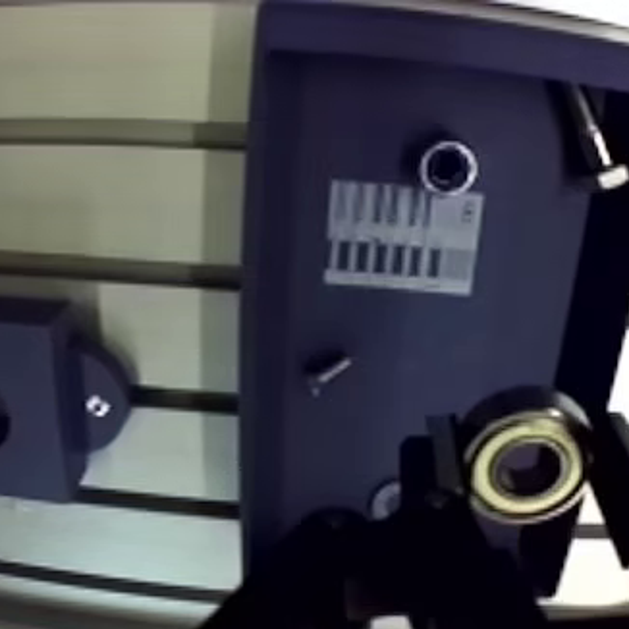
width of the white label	36 mm
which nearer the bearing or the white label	the bearing
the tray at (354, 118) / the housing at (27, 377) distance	144 mm
